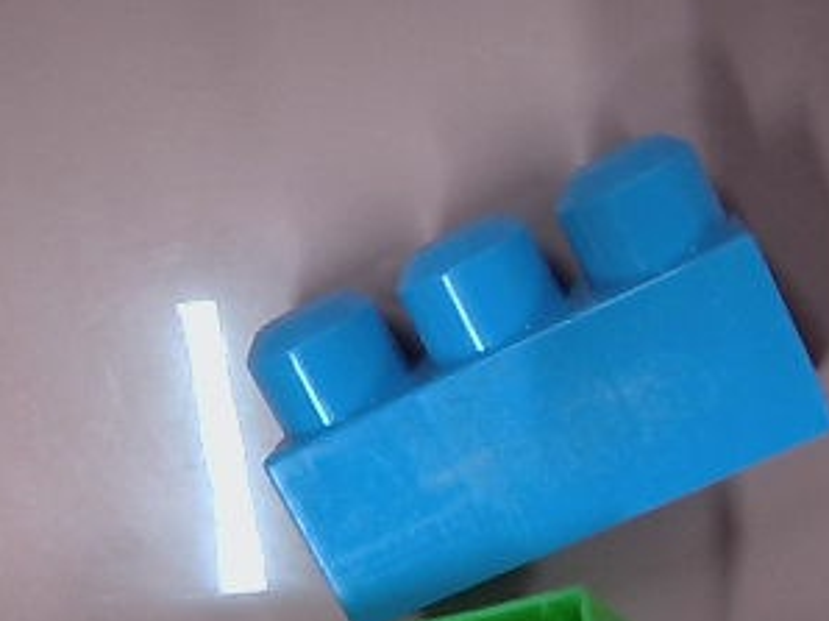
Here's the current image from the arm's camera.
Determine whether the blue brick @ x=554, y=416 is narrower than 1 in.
nope
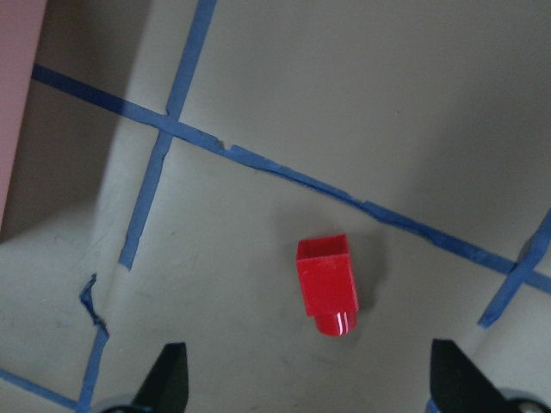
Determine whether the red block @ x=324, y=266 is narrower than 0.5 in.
nope
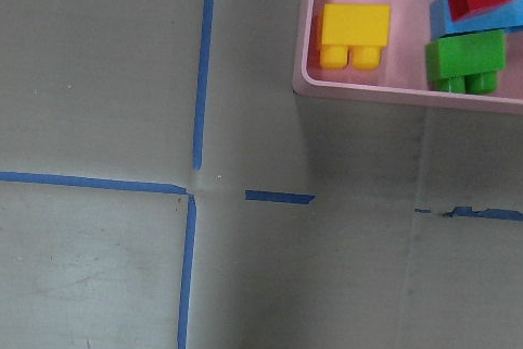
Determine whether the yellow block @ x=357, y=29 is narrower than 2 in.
nope
